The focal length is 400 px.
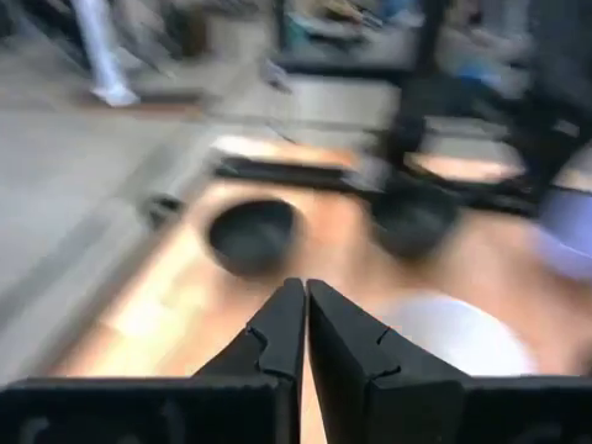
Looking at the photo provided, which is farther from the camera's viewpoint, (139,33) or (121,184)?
(139,33)

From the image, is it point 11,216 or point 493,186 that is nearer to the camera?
point 493,186

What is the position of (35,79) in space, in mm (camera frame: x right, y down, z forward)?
(-2444, -1336, 3555)

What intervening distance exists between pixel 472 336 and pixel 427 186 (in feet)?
1.233

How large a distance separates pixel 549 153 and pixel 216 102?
301.7 cm

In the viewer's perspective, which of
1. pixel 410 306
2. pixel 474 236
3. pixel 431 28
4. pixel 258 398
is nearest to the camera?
pixel 258 398

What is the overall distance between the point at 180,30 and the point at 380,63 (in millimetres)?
3114

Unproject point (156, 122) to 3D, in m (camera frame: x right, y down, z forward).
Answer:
(-1.012, -0.716, 2.815)

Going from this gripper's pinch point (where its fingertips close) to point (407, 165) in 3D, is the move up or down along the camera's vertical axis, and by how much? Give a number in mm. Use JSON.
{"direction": "up", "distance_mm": 118}

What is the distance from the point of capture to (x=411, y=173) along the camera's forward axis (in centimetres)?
73.5

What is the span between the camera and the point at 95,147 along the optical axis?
2.527 meters

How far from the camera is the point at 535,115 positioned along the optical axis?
29.1 cm

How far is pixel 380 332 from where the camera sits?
2.90 inches

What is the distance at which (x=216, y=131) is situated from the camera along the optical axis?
8.859ft

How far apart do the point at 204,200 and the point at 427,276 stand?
41.5cm

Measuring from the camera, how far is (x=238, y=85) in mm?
3377

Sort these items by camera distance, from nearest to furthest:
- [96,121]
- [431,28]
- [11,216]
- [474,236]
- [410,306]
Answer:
[410,306]
[431,28]
[474,236]
[11,216]
[96,121]

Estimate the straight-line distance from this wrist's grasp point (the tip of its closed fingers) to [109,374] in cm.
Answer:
44.5

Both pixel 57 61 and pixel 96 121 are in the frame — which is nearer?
pixel 96 121

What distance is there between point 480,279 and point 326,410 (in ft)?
1.864

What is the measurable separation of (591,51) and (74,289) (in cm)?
174.1

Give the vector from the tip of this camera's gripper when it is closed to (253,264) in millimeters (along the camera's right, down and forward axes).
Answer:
(-64, 41, 460)

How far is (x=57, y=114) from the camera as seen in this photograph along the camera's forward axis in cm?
294.7

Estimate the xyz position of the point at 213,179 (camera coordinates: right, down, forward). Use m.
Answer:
(-0.169, -0.087, 0.811)

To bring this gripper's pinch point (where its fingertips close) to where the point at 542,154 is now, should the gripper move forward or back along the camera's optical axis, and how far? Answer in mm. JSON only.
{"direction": "forward", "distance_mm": 191}

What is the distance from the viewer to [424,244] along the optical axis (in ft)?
2.067

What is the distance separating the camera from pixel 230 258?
571 millimetres
